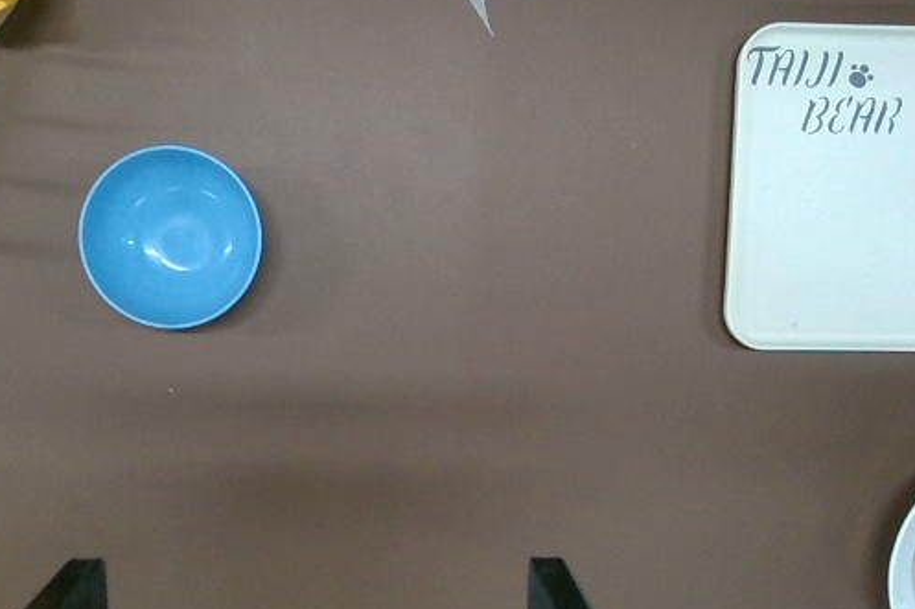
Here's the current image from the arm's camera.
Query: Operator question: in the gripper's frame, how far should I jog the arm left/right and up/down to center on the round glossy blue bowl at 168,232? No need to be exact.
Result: The gripper should go 15 centimeters left and 8 centimeters up.
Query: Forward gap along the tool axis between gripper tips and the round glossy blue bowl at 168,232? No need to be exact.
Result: Something like 41 centimeters.
